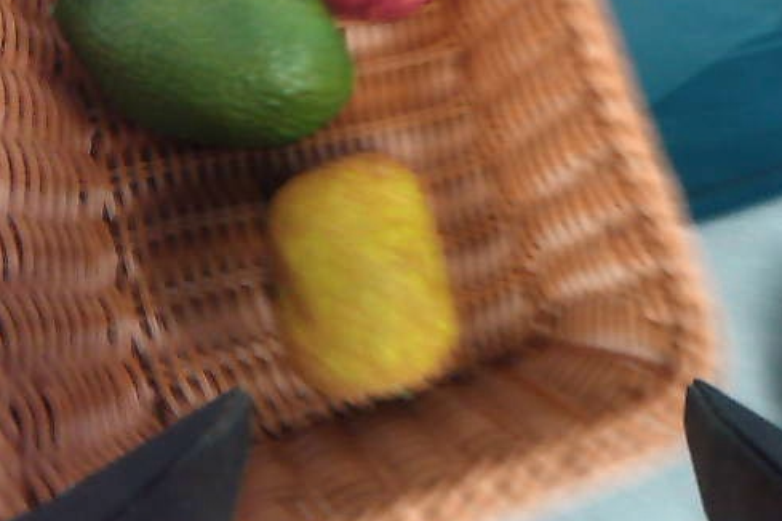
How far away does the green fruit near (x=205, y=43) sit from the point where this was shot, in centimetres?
19.9 cm

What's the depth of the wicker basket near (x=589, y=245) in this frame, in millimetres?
241 mm

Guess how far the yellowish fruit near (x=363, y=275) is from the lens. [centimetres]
19.9 cm

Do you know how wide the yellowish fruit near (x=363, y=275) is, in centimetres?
4.8 cm

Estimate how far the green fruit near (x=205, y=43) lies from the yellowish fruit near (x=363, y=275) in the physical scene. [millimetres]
77 mm

